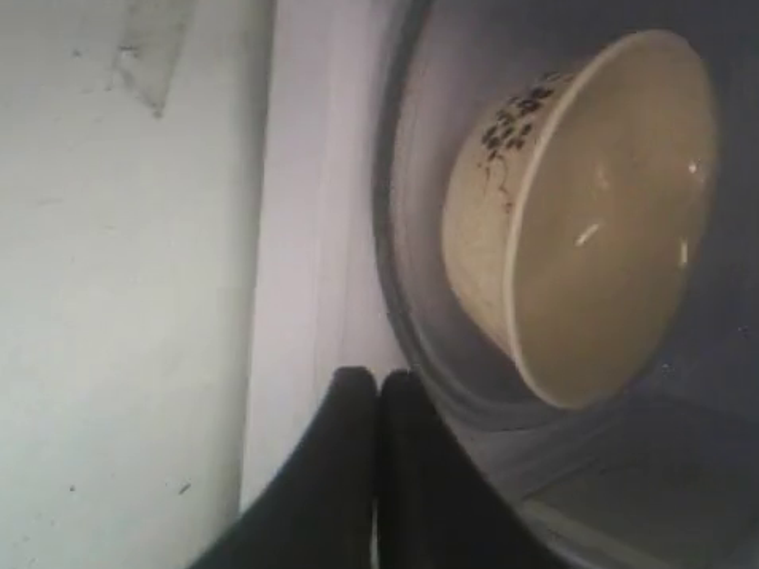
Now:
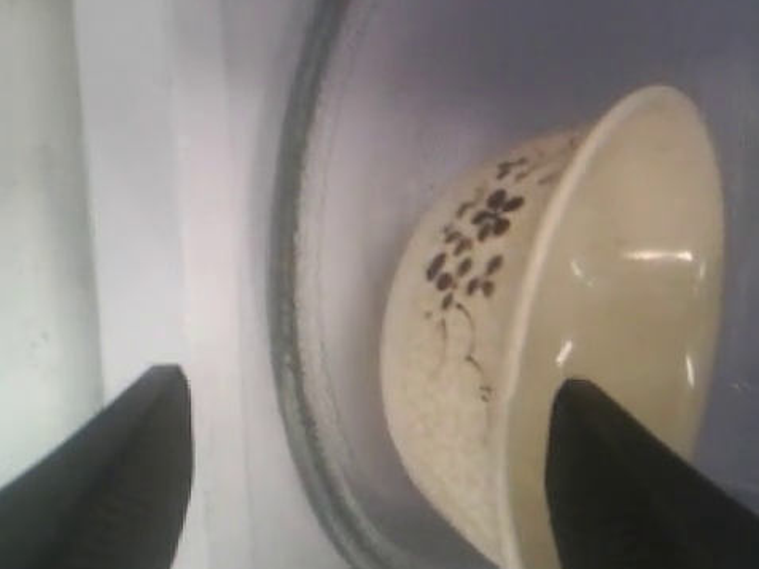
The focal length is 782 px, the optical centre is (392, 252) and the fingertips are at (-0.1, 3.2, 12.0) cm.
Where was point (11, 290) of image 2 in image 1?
[213, 122]
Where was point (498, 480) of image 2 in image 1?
[509, 260]
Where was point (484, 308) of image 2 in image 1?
[516, 156]
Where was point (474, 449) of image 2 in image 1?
[496, 244]
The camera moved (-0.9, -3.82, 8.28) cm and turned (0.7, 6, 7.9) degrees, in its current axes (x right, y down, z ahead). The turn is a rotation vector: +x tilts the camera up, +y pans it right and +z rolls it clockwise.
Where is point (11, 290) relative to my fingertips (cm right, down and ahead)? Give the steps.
Same point in image 1: (213, 122)
Lens distortion: small
Corrected for the turn = (213, 122) rotated by (-0.7, -6, -7.9) degrees = (109, 160)
Parallax in y = 160 - 290 = -130 px
Pixels from centre = 160 - 252 = -92 px
Depth = (focal length * move down - pixels from centre * move ahead) / parallax = (782 * (-3.82) - (-92) * 8.28) / (-130) = (-2987.24 - (-761.76)) / (-130) = -2225.48 / (-130) = 17.1 cm
Right of the camera = (x - centre x) * depth / focal length = (11 - 392) * 17.1 / 782 = -8.3 cm
Down from the camera = (y - centre y) * depth / focal length = (290 - 252) * 17.1 / 782 = 0.8 cm
From the fingertips = (right, down, depth) - fingertips = (-8.3, 0.8, 17.1) - (-0.1, 3.2, 12.0) = (-8.2, -2.4, 5.1) cm
Between the fingers? no
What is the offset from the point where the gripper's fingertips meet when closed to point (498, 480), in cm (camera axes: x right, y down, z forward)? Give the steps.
Same point in image 1: (509, 260)
Lens distortion: small
Corrected for the turn = (509, 260) rotated by (-0.7, -6, -7.9) degrees = (427, 259)
Parallax in y = 259 - 480 = -221 px
Pixels from centre = 259 - 252 = 7 px
Depth = (focal length * move down - pixels from centre * move ahead) / parallax = (782 * (-3.82) - 7 * 8.28) / (-221) = (-2987.24 - 57.96) / (-221) = -3045.2 / (-221) = 13.8 cm
Right of the camera = (x - centre x) * depth / focal length = (498 - 392) * 13.8 / 782 = 1.9 cm
Down from the camera = (y - centre y) * depth / focal length = (480 - 252) * 13.8 / 782 = 4.0 cm
From the fingertips = (right, down, depth) - fingertips = (1.9, 4.0, 13.8) - (-0.1, 3.2, 12.0) = (2.0, 0.8, 1.8) cm
Between the fingers? maybe
